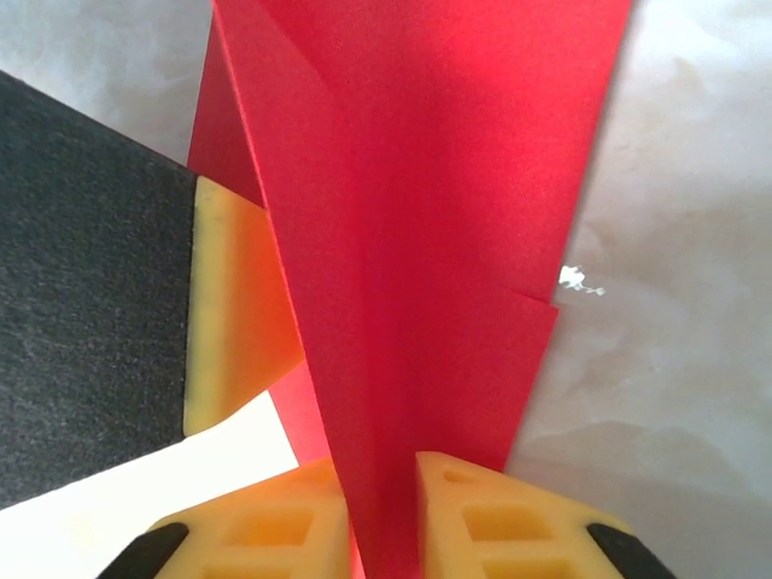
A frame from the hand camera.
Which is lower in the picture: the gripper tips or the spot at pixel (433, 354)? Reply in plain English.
In the picture, the gripper tips appear lower than the spot at pixel (433, 354).
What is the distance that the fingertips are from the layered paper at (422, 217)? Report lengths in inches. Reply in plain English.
The straight-line distance between the gripper tips and the layered paper at (422, 217) is 2 inches.
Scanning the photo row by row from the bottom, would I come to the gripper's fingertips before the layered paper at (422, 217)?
Yes.
